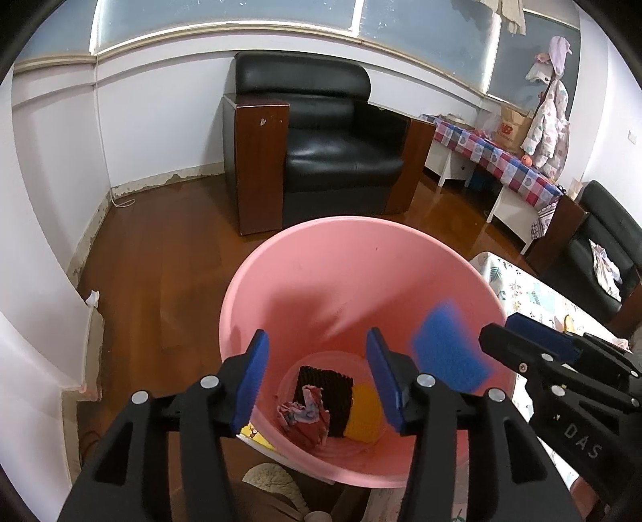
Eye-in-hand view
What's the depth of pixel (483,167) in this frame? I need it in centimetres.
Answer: About 134.2 centimetres
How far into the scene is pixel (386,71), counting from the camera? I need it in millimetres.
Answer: About 1285 millimetres
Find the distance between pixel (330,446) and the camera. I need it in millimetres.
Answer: About 249 millimetres
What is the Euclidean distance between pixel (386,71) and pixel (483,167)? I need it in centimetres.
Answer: About 96.9 centimetres
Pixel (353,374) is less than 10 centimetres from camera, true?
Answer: No
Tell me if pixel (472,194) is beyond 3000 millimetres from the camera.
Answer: No
